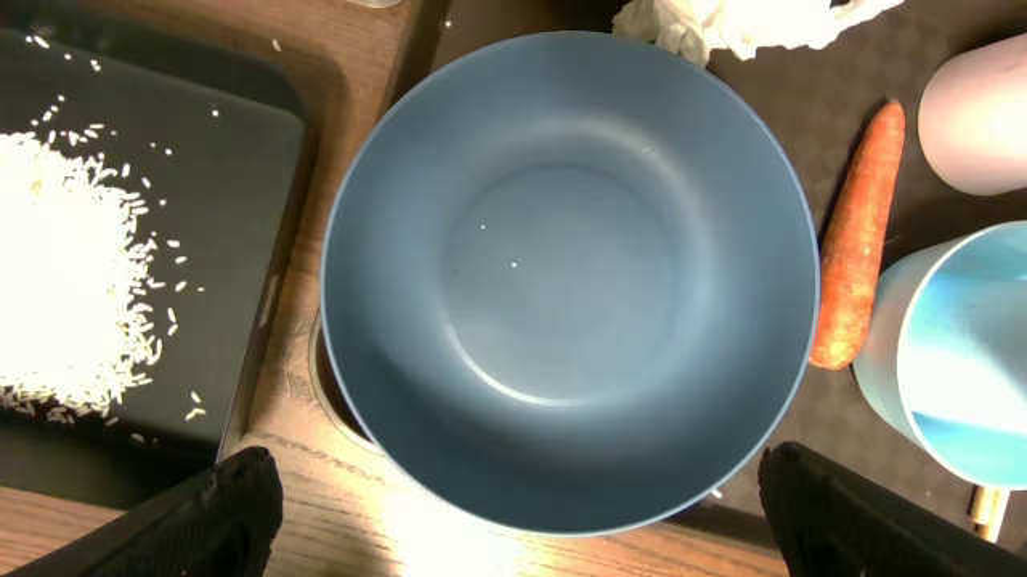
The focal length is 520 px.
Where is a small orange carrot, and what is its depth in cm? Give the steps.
Position in the image: (854, 242)
Endpoints: (831, 367), (878, 112)
Apparent span = sqrt((878 - 831)^2 + (367 - 112)^2) = 259 px
Real span: about 12.8 cm
Depth = focal length * real span / apparent span = 520 * 12.8 / 259 = 25.7 cm
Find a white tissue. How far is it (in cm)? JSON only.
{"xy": [694, 26], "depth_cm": 23.5}
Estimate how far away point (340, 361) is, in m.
0.21
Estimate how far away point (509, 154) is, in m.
0.24
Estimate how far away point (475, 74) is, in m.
0.21
